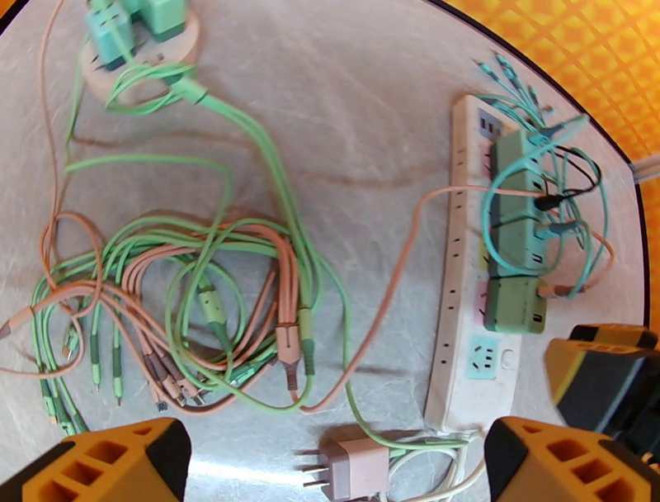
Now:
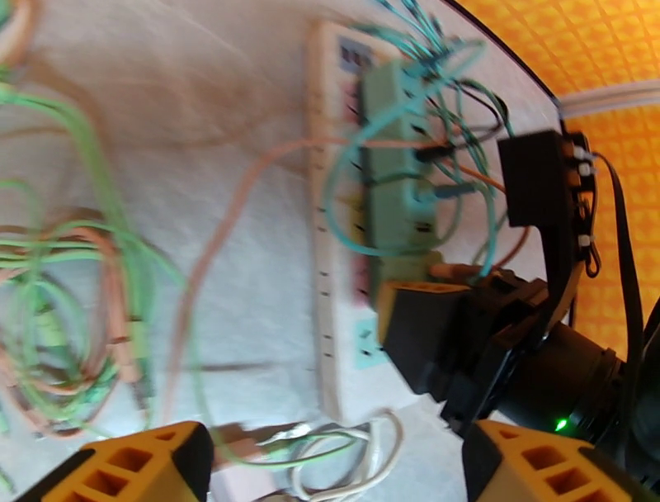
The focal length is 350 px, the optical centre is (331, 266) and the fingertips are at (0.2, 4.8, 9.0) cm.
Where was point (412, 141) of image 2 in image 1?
[533, 192]
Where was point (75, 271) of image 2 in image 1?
[243, 263]
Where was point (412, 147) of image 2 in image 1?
[532, 196]
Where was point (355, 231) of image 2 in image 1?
[482, 261]
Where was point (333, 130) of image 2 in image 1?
[472, 180]
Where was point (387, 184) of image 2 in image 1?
[512, 223]
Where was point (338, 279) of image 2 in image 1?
[464, 295]
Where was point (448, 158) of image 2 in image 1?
[555, 209]
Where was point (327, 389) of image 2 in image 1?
[436, 393]
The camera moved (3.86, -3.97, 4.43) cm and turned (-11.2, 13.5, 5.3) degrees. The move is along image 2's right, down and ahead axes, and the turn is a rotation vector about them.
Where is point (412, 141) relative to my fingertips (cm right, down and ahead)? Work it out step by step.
Same point in image 1: (533, 192)
Lens distortion: too large to triangulate
Estimated depth ≈ 19.6 cm
Right of the camera ≈ 4.8 cm
Down from the camera ≈ -7.5 cm
From the fingertips = (right, down, depth) − fingertips = (4.8, -7.5, 19.6) − (0.2, 4.8, 9.0) = (4.6, -12.3, 10.6) cm
Between the fingers? no
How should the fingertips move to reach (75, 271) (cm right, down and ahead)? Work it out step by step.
Same point in image 1: (243, 263)
Lens distortion: too large to triangulate
Estimated depth ≈ 16.0 cm
Right of the camera ≈ -15.0 cm
Down from the camera ≈ 0.3 cm
From the fingertips = (right, down, depth) − fingertips = (-15.0, 0.3, 16.0) − (0.2, 4.8, 9.0) = (-15.2, -4.5, 7.0) cm
Between the fingers? no
